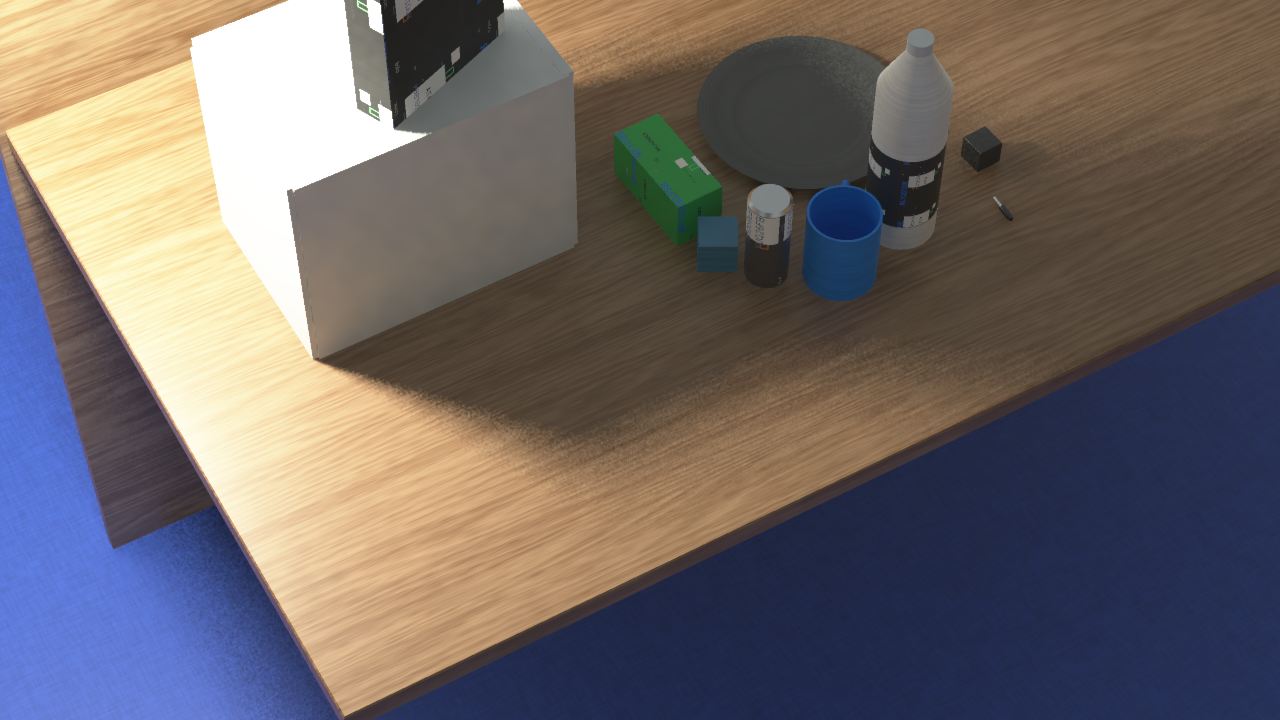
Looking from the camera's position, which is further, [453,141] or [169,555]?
[169,555]

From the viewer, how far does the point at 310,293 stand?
114.61 inches

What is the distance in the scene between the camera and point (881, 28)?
10.968 ft

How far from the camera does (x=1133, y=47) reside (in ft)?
10.901

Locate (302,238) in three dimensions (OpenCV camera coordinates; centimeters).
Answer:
(-37.0, -13.3, 283.8)

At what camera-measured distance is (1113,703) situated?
3.782m

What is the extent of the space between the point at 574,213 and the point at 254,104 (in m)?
0.423

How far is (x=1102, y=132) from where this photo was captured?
10.597 feet

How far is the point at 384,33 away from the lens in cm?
271.6

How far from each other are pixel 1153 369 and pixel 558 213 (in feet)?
4.796

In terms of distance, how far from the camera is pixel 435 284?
3020 mm

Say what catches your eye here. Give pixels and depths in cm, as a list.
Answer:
- cube (717, 244): 305.1 cm
- block (981, 149): 316.5 cm

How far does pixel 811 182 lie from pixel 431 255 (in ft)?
1.618

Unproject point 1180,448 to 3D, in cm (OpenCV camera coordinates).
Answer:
(84.9, 13.9, 406.9)

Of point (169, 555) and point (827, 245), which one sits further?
point (169, 555)

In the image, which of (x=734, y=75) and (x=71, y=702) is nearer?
(x=734, y=75)

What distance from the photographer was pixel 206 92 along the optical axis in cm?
292.6

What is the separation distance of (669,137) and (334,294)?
0.469 metres
